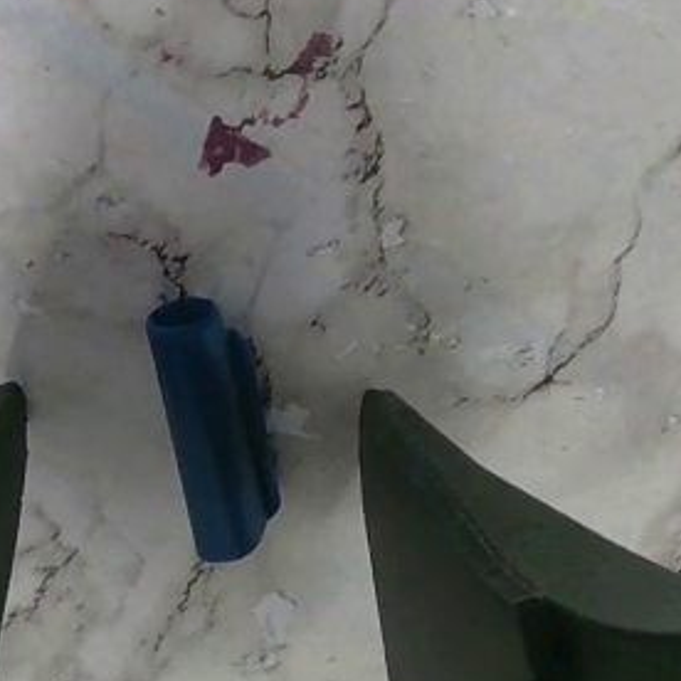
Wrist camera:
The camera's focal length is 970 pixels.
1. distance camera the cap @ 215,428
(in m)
Close to 0.144 meters.
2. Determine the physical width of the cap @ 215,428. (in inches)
Maybe 0.6 inches.
